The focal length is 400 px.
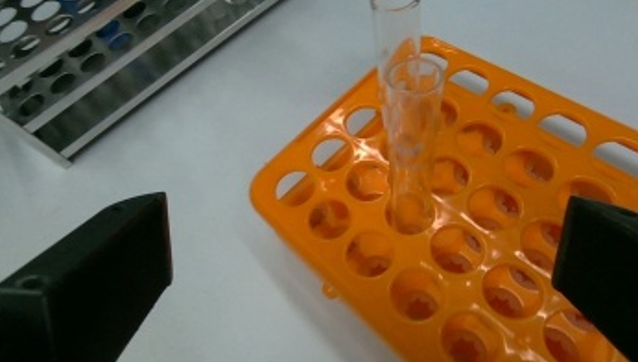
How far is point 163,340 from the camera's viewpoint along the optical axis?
20.4cm

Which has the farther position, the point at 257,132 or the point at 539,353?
the point at 257,132

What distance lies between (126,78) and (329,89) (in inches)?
5.79

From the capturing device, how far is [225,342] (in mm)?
196

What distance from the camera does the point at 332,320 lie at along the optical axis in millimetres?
190

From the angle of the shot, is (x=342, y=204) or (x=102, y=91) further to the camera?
(x=102, y=91)

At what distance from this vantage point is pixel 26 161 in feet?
0.974

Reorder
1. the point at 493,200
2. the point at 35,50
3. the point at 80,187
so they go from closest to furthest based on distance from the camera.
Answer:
the point at 493,200 < the point at 35,50 < the point at 80,187

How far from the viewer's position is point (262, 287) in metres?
0.206

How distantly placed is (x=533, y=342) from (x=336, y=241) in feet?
0.241

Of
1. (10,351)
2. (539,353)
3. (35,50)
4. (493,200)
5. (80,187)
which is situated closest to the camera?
(10,351)

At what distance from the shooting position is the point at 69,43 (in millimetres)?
238

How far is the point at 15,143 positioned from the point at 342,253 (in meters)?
0.297

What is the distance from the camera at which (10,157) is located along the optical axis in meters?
0.304

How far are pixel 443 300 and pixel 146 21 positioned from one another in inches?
10.25

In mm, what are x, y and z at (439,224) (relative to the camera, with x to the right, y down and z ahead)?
(46, 16, 152)

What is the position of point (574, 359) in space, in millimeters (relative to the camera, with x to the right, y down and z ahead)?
(79, 55, 123)

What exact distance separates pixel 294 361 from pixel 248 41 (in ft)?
0.759

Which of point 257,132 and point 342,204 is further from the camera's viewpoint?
point 257,132

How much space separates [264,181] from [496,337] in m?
0.108

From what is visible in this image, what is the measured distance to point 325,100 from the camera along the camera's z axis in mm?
260

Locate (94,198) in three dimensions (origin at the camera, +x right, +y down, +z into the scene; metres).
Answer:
(-0.147, 0.012, 0.264)

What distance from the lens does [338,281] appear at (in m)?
0.150
